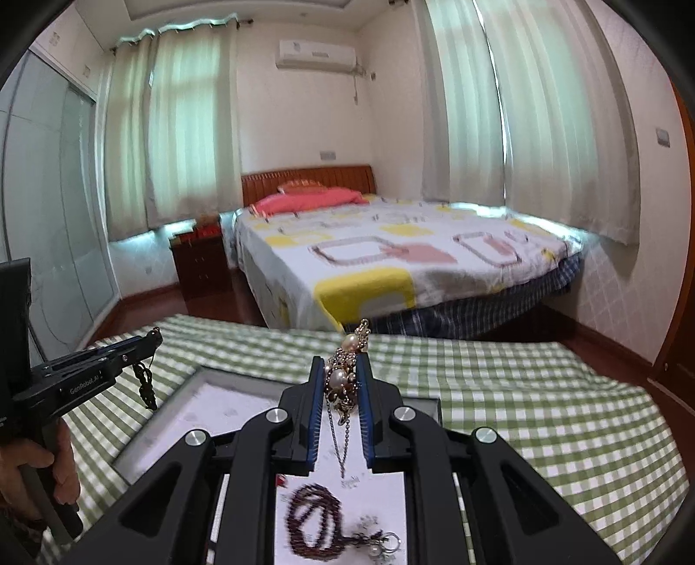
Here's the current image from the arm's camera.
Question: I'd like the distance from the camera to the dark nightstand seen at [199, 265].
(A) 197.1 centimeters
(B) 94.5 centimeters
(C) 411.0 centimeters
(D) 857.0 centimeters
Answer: A

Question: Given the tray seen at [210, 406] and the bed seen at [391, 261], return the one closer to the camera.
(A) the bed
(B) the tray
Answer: B

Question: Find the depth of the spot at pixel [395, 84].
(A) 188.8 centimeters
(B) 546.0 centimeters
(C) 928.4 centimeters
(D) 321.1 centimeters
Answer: A

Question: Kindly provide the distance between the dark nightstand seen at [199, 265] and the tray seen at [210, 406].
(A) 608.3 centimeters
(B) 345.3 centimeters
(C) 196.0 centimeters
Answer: C

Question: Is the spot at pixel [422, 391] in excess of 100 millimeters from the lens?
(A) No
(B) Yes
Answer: B

